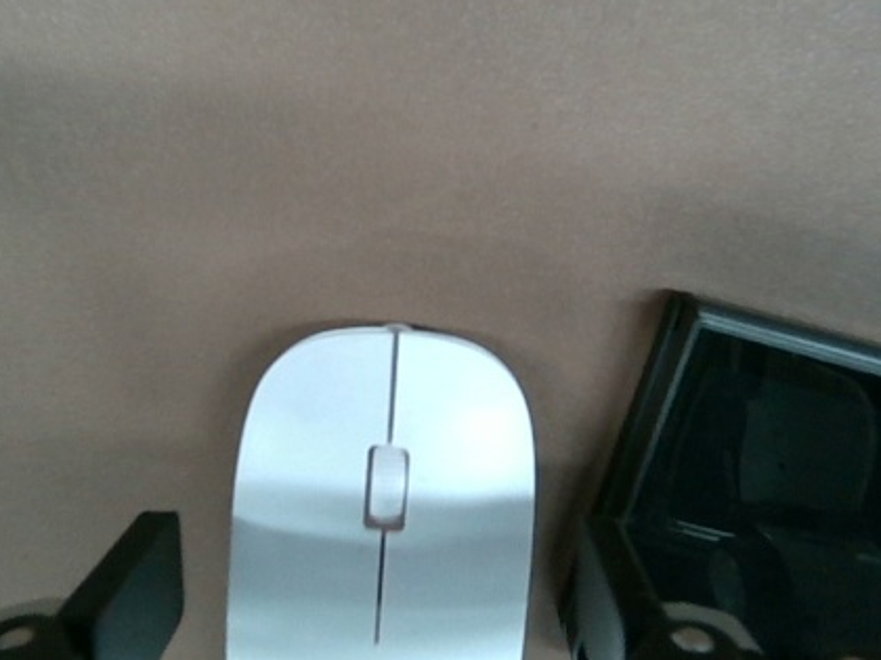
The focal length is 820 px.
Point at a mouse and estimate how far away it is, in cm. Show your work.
Position in the image: (384, 485)
Opposite edges: (232, 541), (530, 555)
Span in the image = sqrt((530 - 232)^2 + (555 - 541)^2) = 298 px
Actual span ≈ 5.4 cm
Depth = focal length * actual span / span in the image = 820 * 5.4 / 298 = 14.9 cm
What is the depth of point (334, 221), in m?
0.154
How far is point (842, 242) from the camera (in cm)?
15.9
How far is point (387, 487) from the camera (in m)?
0.145
